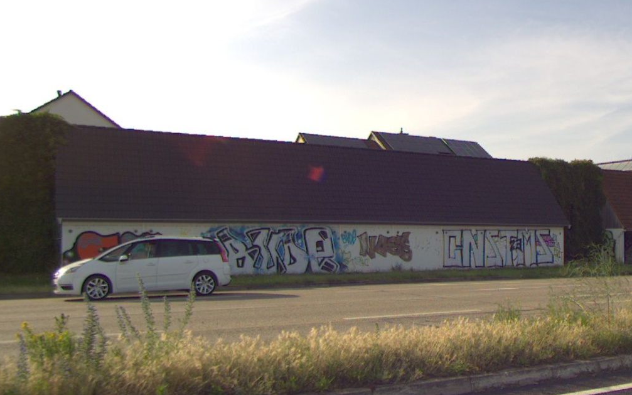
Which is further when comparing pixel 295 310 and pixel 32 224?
pixel 32 224

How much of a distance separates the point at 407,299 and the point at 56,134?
20.5 meters

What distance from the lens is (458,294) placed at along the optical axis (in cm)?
1444

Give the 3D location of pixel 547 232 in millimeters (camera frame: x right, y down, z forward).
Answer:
(14062, 2007, 35943)

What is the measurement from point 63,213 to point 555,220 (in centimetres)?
2627

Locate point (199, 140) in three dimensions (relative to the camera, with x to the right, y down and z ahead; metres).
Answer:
(-5.45, -2.57, 31.06)

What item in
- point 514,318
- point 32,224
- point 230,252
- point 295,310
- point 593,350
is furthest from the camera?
point 32,224

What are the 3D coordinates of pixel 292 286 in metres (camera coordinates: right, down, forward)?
(-0.68, 2.62, 19.15)

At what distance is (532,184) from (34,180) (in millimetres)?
26837

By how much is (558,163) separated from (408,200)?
13.4m

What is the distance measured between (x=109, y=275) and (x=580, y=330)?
13665 millimetres

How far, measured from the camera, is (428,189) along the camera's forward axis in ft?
112

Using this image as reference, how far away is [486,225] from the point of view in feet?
112

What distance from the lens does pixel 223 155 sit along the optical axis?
31.0 metres

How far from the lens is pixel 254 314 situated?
36.6 ft

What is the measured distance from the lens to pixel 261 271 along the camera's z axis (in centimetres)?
2430

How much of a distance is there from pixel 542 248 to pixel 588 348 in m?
31.3

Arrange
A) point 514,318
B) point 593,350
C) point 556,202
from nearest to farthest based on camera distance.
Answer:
point 593,350 < point 514,318 < point 556,202

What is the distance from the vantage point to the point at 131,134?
30.1 m

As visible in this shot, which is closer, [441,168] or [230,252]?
[230,252]

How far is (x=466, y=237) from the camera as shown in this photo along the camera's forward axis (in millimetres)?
33777

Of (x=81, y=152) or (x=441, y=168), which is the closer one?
(x=81, y=152)

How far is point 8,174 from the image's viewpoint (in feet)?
91.8
